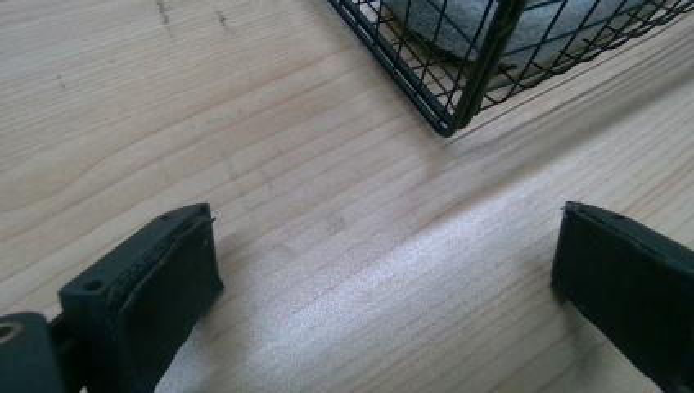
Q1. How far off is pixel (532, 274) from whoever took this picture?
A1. 4 inches.

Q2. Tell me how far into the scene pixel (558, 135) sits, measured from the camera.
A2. 5 inches.

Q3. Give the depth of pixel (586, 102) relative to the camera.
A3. 5 inches.

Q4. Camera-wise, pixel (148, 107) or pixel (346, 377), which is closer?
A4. Pixel (346, 377).

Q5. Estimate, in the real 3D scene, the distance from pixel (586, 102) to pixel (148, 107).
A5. 6 inches.

